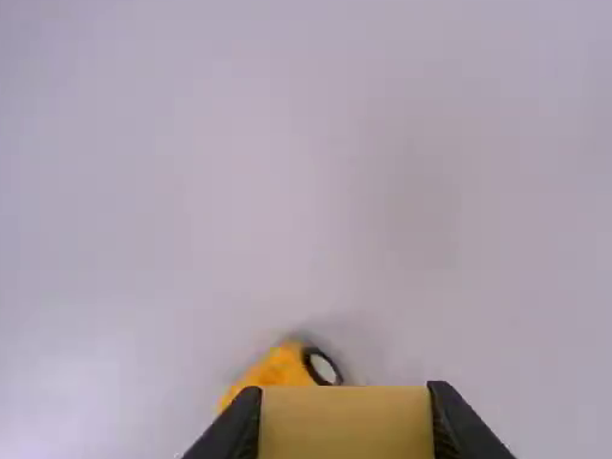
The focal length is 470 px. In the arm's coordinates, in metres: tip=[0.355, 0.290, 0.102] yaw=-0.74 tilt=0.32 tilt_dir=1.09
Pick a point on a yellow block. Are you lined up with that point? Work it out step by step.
Yellow block: at (346, 454)
Where the gripper would land: (351, 410)
Offset right in the picture ≈ 0.001 m
Offset up in the picture ≈ -0.002 m
Picture right, in the arm's axes = (cos(yaw), sin(yaw)) = (cos(-0.74), sin(-0.74)) = (0.738, -0.674)
Picture up, in the arm's axes = (-sin(yaw), cos(yaw)) = (0.674, 0.738)
Move = offset right × picture right + offset up × picture up = 0.001 × (0.738, -0.674) + (-0.002) × (0.674, 0.738) = (-0.001, -0.002) m
Target = tip + move = (0.355, 0.290) + (-0.001, -0.002) = (0.354, 0.288) m
Distance to move = √((-0.001)² + (-0.002)²) = 0.002 m
Lined up (within 0.02 m)? 0.002 < 0.02, so yes
